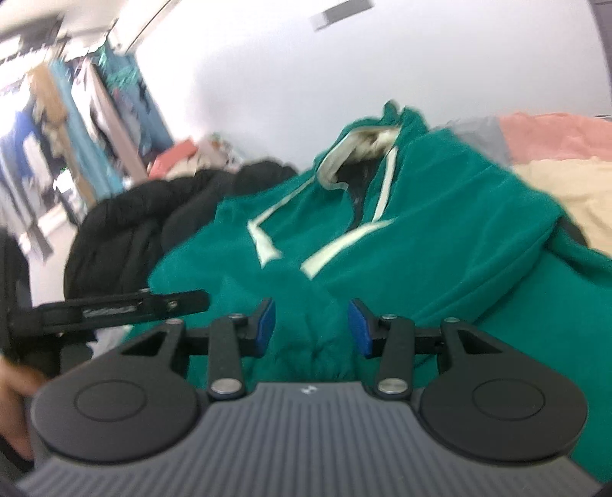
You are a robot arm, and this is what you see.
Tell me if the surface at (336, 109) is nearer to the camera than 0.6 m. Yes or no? no
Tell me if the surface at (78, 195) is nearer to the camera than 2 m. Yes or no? yes
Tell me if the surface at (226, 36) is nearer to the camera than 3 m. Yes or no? yes
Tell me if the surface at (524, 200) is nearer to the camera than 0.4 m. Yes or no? yes
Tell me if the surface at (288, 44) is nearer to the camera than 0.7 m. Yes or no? no
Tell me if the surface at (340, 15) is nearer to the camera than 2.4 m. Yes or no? yes
